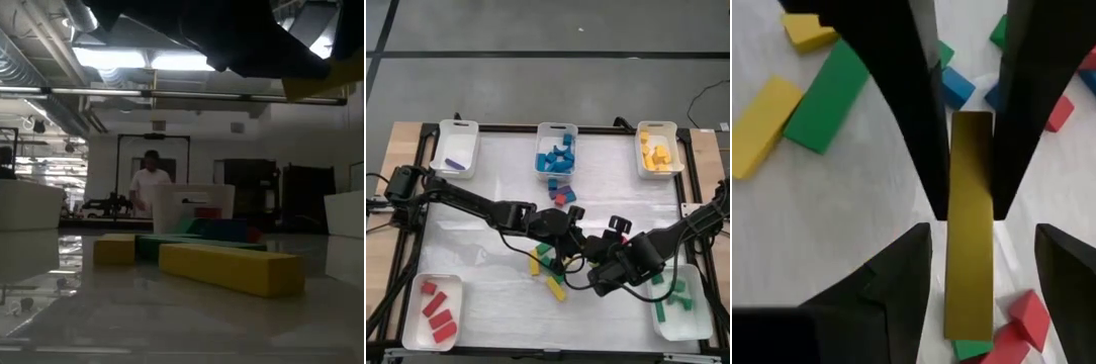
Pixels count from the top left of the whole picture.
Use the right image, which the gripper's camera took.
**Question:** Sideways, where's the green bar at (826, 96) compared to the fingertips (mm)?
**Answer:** 102 millimeters left

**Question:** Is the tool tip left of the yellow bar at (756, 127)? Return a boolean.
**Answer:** false

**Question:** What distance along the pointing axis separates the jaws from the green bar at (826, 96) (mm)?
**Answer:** 151 millimeters

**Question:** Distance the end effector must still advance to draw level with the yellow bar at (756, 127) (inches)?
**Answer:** 5.1 inches

